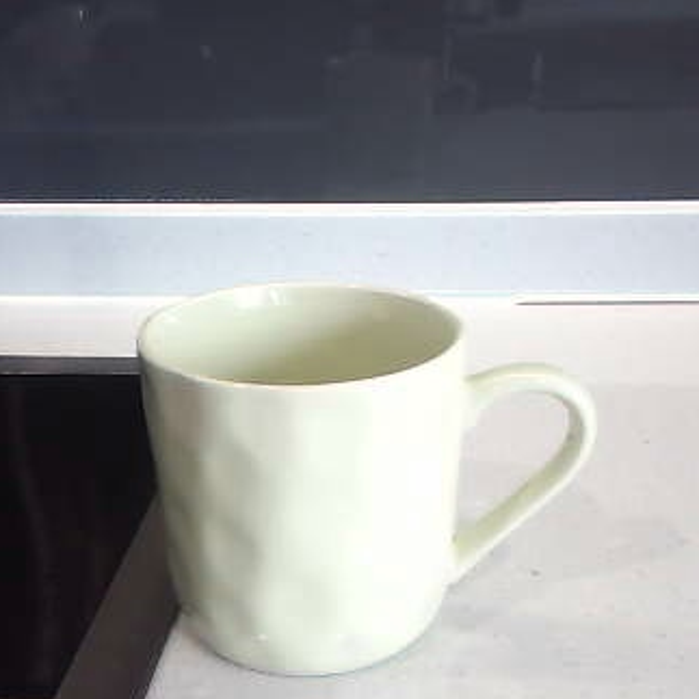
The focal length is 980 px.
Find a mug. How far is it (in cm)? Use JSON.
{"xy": [310, 407], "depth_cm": 23.2}
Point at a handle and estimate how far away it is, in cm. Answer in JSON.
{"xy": [475, 539], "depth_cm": 29.6}
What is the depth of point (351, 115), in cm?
56.9
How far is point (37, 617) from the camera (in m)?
0.332
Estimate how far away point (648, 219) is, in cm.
56.4
